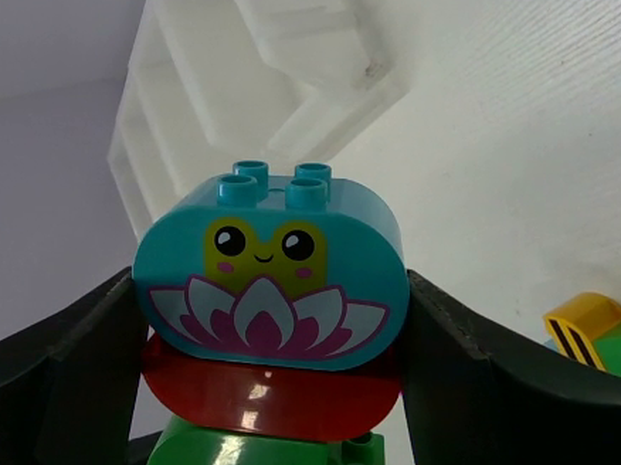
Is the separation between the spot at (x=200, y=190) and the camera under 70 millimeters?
No

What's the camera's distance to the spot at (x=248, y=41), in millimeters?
~445 millimeters

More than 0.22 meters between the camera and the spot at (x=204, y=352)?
No

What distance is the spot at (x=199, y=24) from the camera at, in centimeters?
~43.0 centimeters

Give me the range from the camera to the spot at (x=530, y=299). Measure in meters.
~0.319 meters

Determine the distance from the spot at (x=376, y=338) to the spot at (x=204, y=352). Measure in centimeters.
~4.0 centimeters

